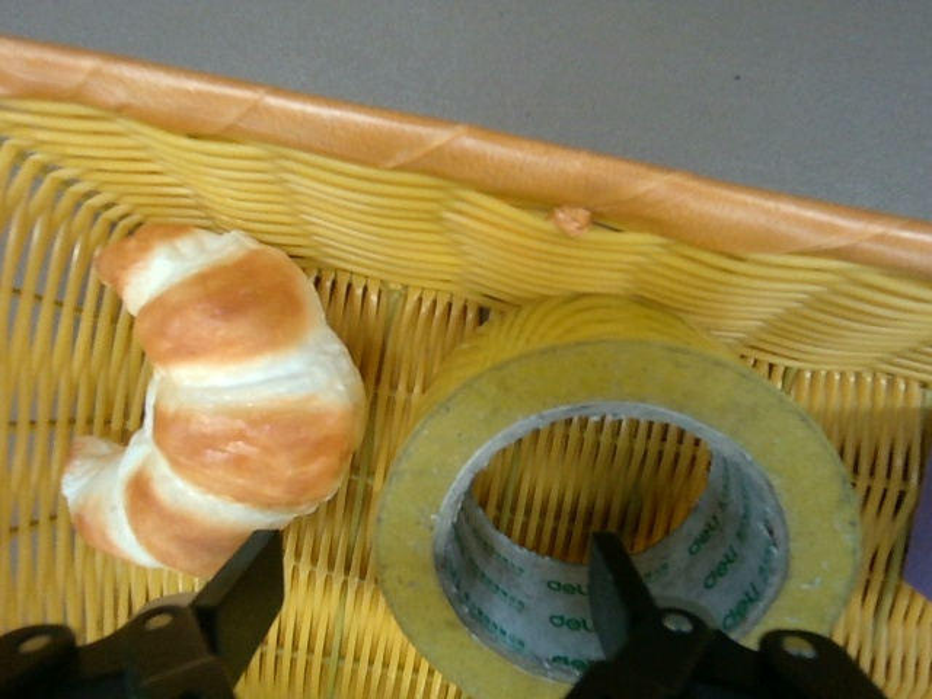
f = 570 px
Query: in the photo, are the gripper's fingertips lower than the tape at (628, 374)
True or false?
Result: True
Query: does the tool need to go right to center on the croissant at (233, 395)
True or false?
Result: False
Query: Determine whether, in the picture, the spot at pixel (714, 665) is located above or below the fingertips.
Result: Below
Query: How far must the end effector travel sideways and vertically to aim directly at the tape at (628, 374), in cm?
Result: right 4.4 and up 6.2
